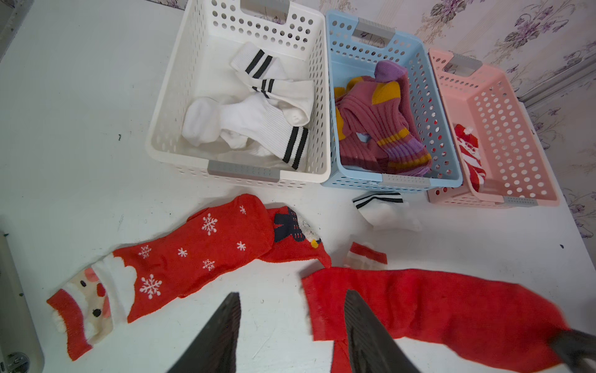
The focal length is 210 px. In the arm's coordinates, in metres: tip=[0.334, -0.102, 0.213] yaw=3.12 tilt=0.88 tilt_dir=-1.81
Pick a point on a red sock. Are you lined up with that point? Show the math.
Red sock: at (491, 320)
Going straight down, the gripper lands at: (256, 283)
Error right in the image ≈ 0.207 m
Error up in the image ≈ -0.028 m
Image right, in the arm's axes = (cos(yaw), sin(yaw)) = (cos(3.12), sin(3.12)) = (-1.000, 0.022)
Image up, in the arm's axes = (-sin(yaw), cos(yaw)) = (-0.022, -1.000)
Move = error right * image right + error up * image up = 0.207 * (-1.000, 0.022) + (-0.028) * (-0.022, -1.000) = (-0.206, 0.033) m
Target = tip + move = (0.334, -0.102) + (-0.206, 0.033) = (0.128, -0.069) m
Length of the move = sqrt((-0.206)^2 + 0.033^2) = 0.209 m
Lined up (within 0.02 m)? 0.209 >= 0.02, so no
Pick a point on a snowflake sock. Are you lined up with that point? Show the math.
Snowflake sock: at (150, 273)
Going straight down, the gripper lands at: (256, 283)
Error right in the image ≈ -0.123 m
Error up in the image ≈ 0.011 m
Image right, in the arm's axes = (cos(yaw), sin(yaw)) = (cos(3.12), sin(3.12)) = (-1.000, 0.022)
Image up, in the arm's axes = (-sin(yaw), cos(yaw)) = (-0.022, -1.000)
Move = error right * image right + error up * image up = -0.123 * (-1.000, 0.022) + 0.011 * (-0.022, -1.000) = (0.123, -0.014) m
Target = tip + move = (0.334, -0.102) + (0.123, -0.014) = (0.457, -0.116) m
Length of the move = sqrt(0.123^2 + (-0.014)^2) = 0.124 m
Lined up (within 0.02 m)? 0.124 >= 0.02, so no
